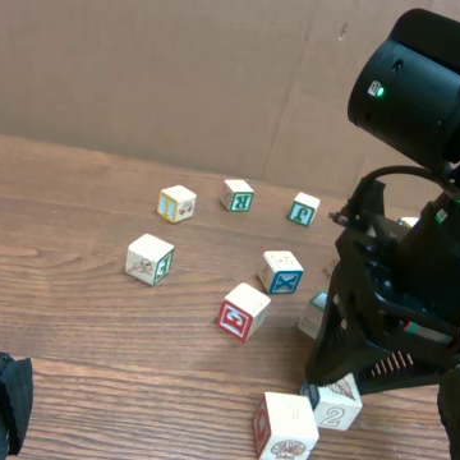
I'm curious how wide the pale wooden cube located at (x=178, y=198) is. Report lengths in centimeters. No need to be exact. 4 centimeters.
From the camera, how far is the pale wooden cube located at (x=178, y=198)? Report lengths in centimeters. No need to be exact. 46 centimeters.
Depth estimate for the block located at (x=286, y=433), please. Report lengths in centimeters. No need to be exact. 24 centimeters.
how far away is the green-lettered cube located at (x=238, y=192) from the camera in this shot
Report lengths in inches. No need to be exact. 20 inches.
